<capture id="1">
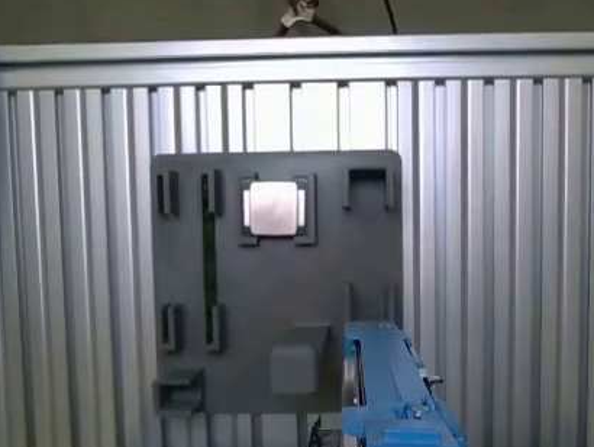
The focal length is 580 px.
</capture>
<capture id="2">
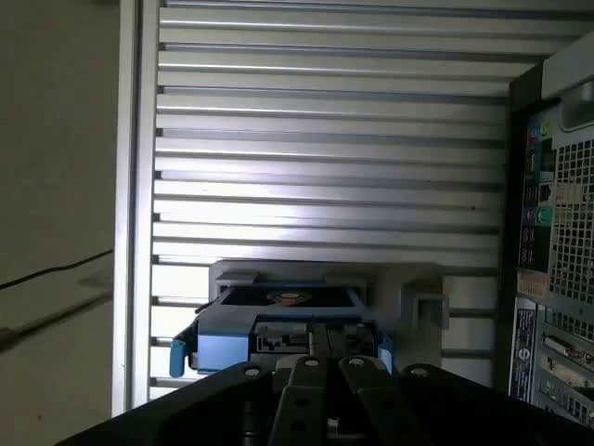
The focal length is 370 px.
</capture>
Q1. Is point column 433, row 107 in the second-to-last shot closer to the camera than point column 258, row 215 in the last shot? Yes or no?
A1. no

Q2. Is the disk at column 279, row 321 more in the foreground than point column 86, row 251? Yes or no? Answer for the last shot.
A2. yes

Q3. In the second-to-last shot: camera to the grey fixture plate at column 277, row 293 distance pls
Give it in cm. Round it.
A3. 47 cm

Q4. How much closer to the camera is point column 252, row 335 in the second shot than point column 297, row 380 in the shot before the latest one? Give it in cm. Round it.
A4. 14 cm

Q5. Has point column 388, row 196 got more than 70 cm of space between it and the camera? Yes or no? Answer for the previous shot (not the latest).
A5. no

